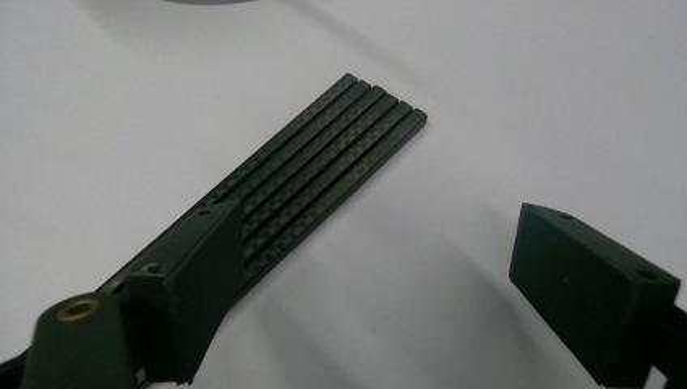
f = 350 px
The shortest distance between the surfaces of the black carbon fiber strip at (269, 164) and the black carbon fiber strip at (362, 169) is 0.7 in.
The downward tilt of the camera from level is 62°.
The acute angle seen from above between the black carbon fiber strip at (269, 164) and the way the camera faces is 47°.
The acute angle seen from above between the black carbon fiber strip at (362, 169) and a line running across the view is 47°.
